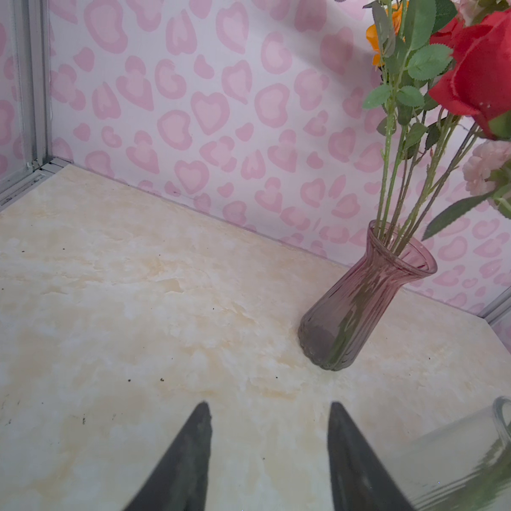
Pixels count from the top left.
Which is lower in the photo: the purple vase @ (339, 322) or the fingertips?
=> the fingertips
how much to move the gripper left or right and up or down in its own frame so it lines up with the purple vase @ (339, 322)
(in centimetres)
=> 10.9 centimetres to the right / 18.2 centimetres down
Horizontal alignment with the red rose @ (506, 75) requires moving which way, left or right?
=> right
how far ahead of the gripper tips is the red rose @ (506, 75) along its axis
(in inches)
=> 3.3 inches
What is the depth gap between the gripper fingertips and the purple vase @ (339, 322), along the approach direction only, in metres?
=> 0.271 metres
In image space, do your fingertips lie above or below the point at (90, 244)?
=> below
